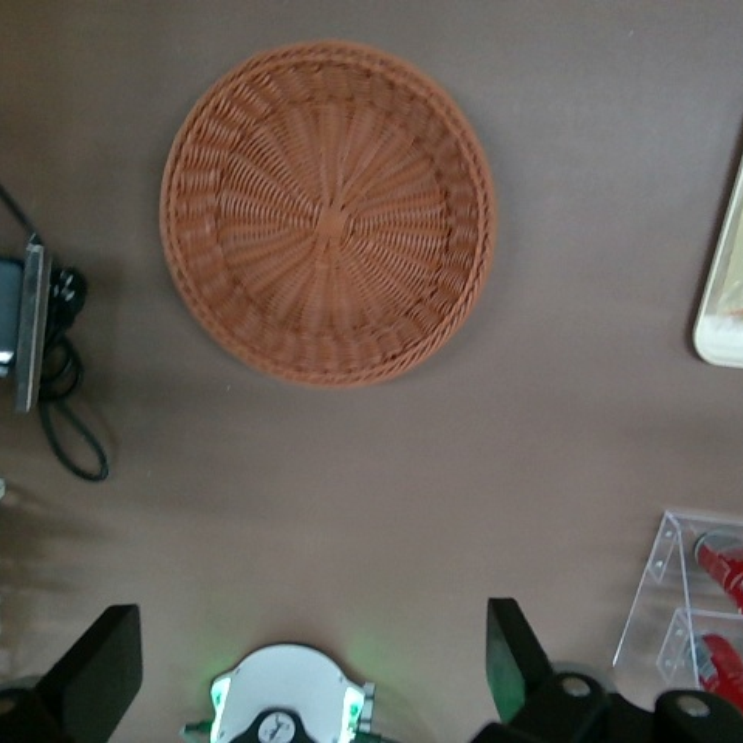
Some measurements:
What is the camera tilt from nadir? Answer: Roughly 17 deg
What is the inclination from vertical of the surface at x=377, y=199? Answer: Roughly 86 deg
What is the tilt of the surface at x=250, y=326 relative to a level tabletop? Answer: Roughly 50 deg
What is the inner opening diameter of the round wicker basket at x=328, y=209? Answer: Roughly 28cm
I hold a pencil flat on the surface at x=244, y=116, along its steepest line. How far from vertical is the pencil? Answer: Roughly 42 deg
